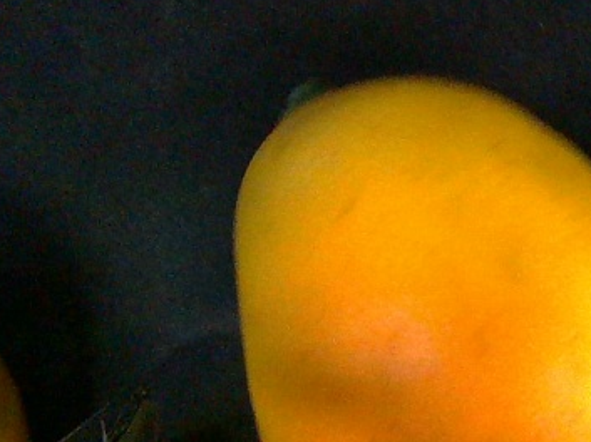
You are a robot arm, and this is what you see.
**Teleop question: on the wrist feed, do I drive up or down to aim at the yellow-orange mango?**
Up.

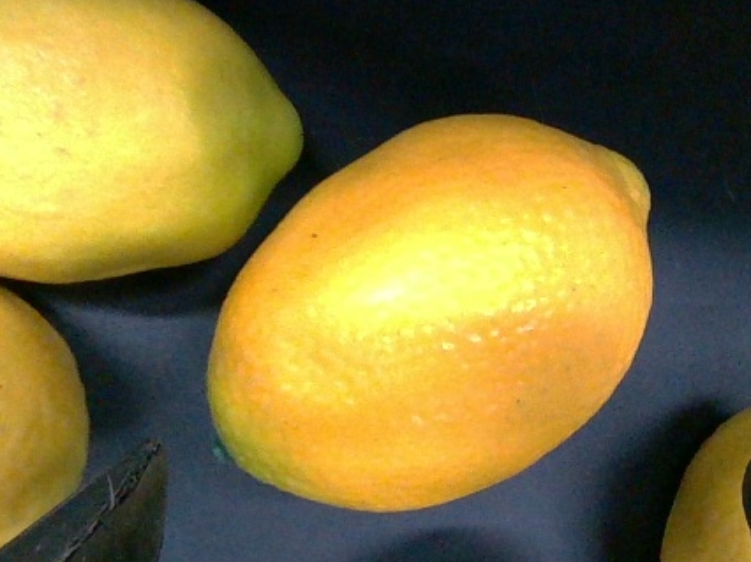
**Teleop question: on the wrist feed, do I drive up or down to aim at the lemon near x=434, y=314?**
Up.

